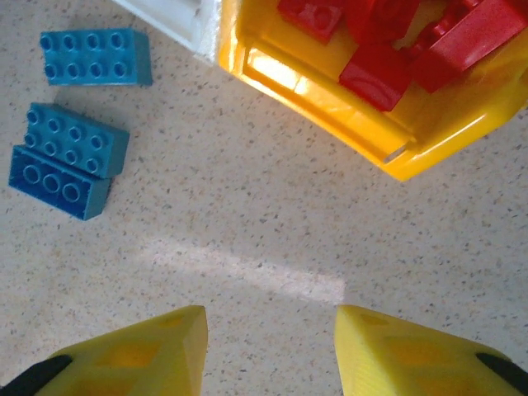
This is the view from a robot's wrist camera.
wrist-cam end effector alignment to the yellow bin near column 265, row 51 (cm): 0.2 left; 6.8 up
the blue brick near column 103, row 57 distance from fingertips (cm): 18.9
Vertical fingertip aim correction toward the red lego near column 376, row 74 (wrist cam): up
forward end effector travel left to the red lego near column 376, row 74 (cm): 10.2
the red lego near column 376, row 74 lateral side relative to the gripper: right
fingertip plane to the yellow bin (cm): 10.4
fingertip approach distance the large blue lego near column 77, row 193 (cm): 13.2
sideways alignment to the large blue lego near column 77, row 193 (cm): 13.1 left
